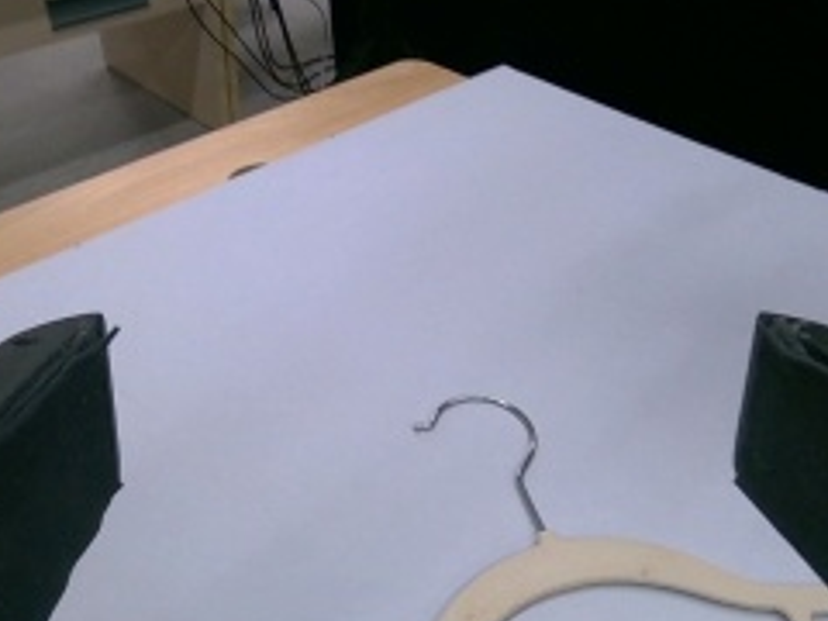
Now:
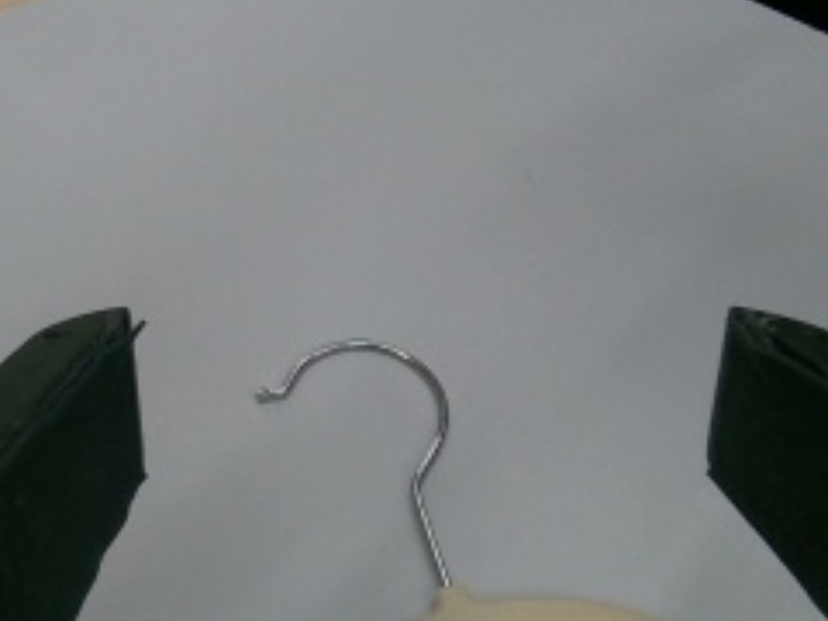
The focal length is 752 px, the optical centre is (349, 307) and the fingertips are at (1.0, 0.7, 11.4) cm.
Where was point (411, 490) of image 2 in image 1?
[516, 481]
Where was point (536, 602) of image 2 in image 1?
[600, 540]
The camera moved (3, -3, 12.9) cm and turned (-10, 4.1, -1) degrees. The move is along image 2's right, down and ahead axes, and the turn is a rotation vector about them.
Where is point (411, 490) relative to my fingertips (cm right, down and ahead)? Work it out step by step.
In image 1: (516, 481)
Lens distortion: small
Without the rotation = (516, 481) rotated by (10, -4.1, 1) degrees = (455, 348)
Shift in y = 348 - 490 = -142 px
Pixels from centre = 348 - 307 = 41 px
Depth = (focal length * move down - pixels from centre * move ahead) / shift = (752 * (-3) - 41 * 12.9) / (-142) = (-2256 - 528.9) / (-142) = -2784.9 / (-142) = 19.6 cm
Right of the camera = (x - centre x) * depth / focal length = (411 - 349) * 19.6 / 752 = 1.6 cm
Down from the camera = (y - centre y) * depth / focal length = (490 - 307) * 19.6 / 752 = 4.8 cm
From the fingertips = (right, down, depth) - fingertips = (1.6, 4.8, 19.6) - (1.0, 0.7, 11.4) = (0.6, 4.1, 8.2) cm
Between the fingers? no
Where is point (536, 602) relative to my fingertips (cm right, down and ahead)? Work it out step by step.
In image 1: (600, 540)
Lens distortion: small
Without the rotation = (600, 540) rotated by (10, -4.1, 1) degrees = (531, 403)
Shift in y = 403 - 602 = -199 px
Pixels from centre = 403 - 307 = 96 px
Depth = (focal length * move down - pixels from centre * move ahead) / shift = (752 * (-3) - 96 * 12.9) / (-199) = (-2256 - 1238.4) / (-199) = -3494.4 / (-199) = 17.6 cm
Right of the camera = (x - centre x) * depth / focal length = (536 - 349) * 17.6 / 752 = 4.4 cm
Down from the camera = (y - centre y) * depth / focal length = (602 - 307) * 17.6 / 752 = 6.9 cm
From the fingertips = (right, down, depth) - fingertips = (4.4, 6.9, 17.6) - (1.0, 0.7, 11.4) = (3.4, 6.2, 6.2) cm
Between the fingers? no
